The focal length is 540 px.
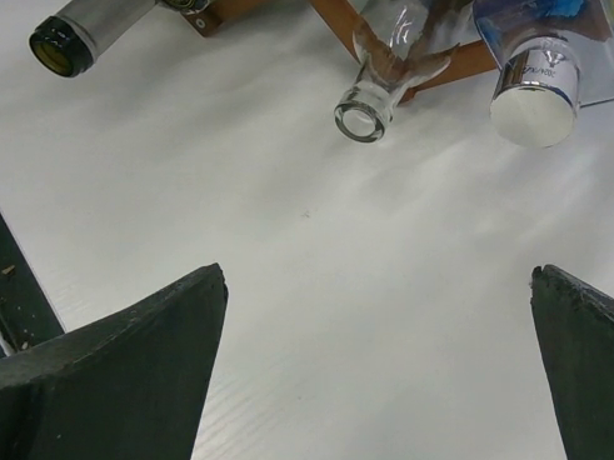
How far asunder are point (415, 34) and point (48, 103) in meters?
0.245

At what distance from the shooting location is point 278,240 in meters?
0.329

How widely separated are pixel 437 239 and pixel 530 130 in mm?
135

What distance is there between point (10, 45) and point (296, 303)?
28.2 cm

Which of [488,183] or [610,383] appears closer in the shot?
[610,383]

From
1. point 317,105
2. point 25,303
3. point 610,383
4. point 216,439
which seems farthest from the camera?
point 317,105

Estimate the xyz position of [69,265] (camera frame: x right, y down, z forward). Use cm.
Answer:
(-12.9, 1.9, 31.8)

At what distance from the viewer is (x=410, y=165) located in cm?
36.2

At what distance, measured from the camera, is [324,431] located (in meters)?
0.272

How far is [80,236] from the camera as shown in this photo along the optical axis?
1.076 feet

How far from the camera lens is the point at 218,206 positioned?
34.0 centimetres

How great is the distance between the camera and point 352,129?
0.977 ft

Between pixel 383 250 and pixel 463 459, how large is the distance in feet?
0.407

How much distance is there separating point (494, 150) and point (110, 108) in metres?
0.265

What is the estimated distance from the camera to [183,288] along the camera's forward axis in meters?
0.127

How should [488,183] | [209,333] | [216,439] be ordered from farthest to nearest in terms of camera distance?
[488,183], [216,439], [209,333]

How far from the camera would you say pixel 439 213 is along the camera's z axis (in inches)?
13.47

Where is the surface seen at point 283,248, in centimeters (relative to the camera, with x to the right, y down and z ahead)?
(-1.3, 1.1, 32.6)

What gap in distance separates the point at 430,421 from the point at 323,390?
0.058 meters

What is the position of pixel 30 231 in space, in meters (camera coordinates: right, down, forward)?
(-0.154, 0.001, 0.328)

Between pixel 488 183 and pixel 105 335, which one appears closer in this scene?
pixel 105 335

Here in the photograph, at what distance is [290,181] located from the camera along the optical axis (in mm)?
352

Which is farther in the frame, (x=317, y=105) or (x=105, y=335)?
(x=317, y=105)
